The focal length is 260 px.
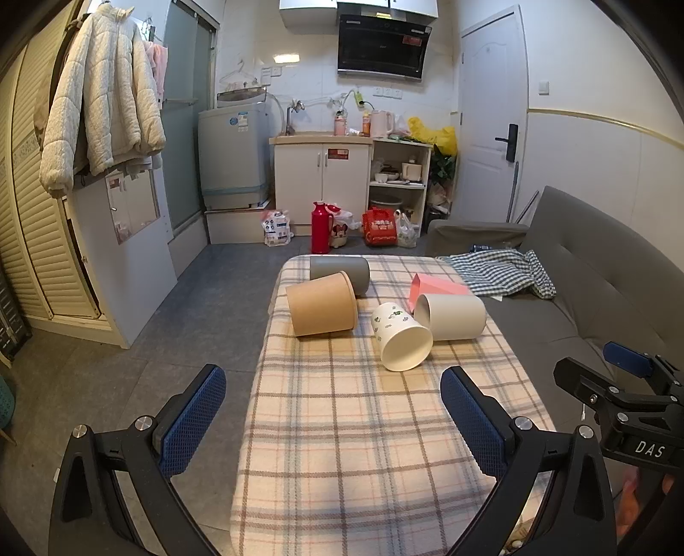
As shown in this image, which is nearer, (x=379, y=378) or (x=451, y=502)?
(x=451, y=502)

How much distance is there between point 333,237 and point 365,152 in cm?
68.8

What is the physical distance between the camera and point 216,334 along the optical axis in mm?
1099

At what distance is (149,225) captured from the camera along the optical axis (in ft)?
3.680

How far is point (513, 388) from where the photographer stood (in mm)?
292

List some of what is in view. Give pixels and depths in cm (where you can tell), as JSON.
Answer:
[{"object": "washing machine", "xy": [233, 158], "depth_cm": 161.0}, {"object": "sink cabinet", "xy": [321, 180], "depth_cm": 183.1}, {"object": "jacket", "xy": [100, 92]}]

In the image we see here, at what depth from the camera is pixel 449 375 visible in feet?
0.318

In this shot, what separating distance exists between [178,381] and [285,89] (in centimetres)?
226.4

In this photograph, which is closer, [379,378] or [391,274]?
[379,378]

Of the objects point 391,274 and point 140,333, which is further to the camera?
point 140,333

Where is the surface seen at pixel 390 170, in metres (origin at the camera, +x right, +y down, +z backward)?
(0.489, -1.030, -2.017)

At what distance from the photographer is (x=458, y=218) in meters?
2.016

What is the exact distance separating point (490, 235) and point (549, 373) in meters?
0.752

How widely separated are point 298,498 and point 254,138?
1917 millimetres

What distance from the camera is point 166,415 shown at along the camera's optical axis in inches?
2.65

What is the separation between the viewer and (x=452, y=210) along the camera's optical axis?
2.113m

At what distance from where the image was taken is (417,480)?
206mm

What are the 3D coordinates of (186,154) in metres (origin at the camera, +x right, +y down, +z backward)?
(-1.028, -0.971, -1.454)
